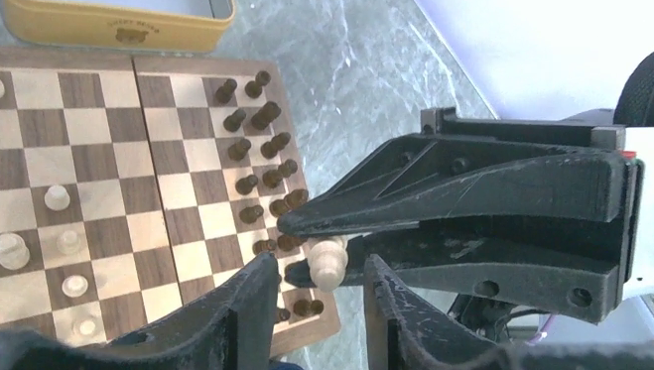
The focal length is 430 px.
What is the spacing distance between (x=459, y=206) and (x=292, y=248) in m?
0.27

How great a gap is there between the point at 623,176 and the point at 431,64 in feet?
1.78

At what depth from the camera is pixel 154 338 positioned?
0.07 meters

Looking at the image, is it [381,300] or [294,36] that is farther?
[294,36]

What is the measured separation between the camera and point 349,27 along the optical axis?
22.77 inches

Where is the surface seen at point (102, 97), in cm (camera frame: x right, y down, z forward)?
(-18.6, -7.2, 36.2)

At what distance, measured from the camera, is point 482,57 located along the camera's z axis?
713 millimetres

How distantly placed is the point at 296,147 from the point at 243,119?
0.07 m

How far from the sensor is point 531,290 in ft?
0.52

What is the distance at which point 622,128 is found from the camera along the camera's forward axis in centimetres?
14.6

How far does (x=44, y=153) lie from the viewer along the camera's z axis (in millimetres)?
328

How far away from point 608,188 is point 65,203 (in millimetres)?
340

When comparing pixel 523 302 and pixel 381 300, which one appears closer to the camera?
pixel 381 300

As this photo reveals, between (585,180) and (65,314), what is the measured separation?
33.4 cm

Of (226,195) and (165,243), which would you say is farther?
(226,195)

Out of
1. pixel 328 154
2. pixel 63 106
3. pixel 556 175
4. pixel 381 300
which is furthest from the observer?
pixel 328 154

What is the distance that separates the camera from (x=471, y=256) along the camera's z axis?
163 mm

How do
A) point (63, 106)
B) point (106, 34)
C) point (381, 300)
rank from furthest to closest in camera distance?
1. point (106, 34)
2. point (63, 106)
3. point (381, 300)

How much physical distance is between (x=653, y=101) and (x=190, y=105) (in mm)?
347

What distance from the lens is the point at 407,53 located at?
2.057ft

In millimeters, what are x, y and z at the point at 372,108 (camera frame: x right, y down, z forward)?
(59, -98, 559)

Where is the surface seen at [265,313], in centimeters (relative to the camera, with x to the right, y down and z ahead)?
(-1.8, 3.7, 12.3)

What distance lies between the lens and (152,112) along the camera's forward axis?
1.248 feet
